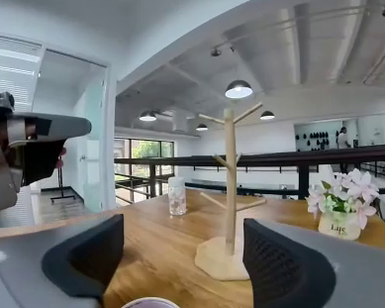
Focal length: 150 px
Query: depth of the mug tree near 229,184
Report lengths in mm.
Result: That's 303 millimeters.
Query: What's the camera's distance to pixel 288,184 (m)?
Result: Roughly 5.680 meters.
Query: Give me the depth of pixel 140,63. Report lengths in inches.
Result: Pixel 140,63 sits about 62.5 inches away.
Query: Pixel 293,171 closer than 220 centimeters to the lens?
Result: No
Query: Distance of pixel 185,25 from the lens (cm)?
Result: Roughly 115.1 centimeters.
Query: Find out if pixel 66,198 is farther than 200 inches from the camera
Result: No
